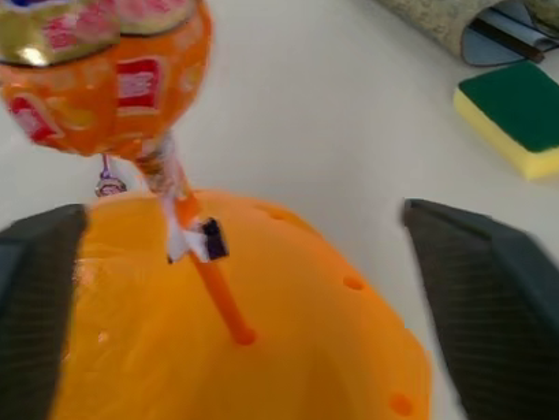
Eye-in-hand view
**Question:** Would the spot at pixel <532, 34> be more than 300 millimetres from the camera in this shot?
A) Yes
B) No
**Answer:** A) Yes

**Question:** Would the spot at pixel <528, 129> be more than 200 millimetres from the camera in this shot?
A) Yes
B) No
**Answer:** A) Yes

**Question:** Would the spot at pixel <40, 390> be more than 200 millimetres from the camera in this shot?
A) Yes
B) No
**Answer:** B) No

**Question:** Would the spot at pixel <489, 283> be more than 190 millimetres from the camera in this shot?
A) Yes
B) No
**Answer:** B) No

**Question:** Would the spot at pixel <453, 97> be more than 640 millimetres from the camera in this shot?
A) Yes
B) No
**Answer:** B) No

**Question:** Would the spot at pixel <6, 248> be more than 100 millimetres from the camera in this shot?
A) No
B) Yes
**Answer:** A) No

